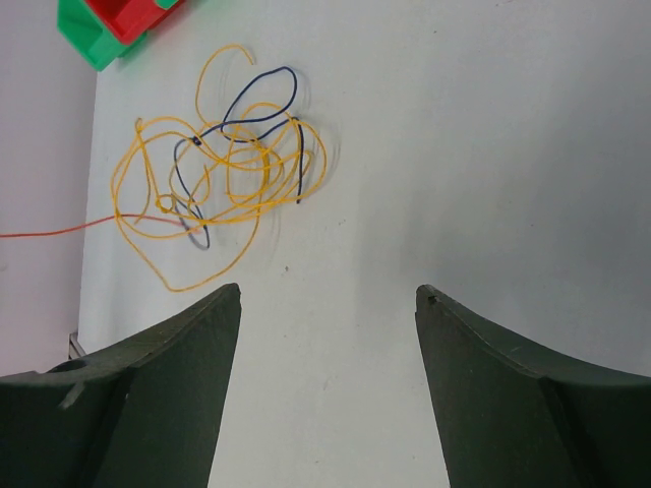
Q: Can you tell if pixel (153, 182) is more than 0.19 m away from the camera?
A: yes
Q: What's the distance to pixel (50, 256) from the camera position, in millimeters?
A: 702 mm
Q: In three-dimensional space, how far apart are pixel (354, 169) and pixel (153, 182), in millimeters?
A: 324 mm
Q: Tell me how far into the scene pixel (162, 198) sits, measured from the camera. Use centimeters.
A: 44.5 cm
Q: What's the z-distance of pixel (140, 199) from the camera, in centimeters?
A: 49.4 cm
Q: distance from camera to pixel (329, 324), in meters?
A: 0.245 m
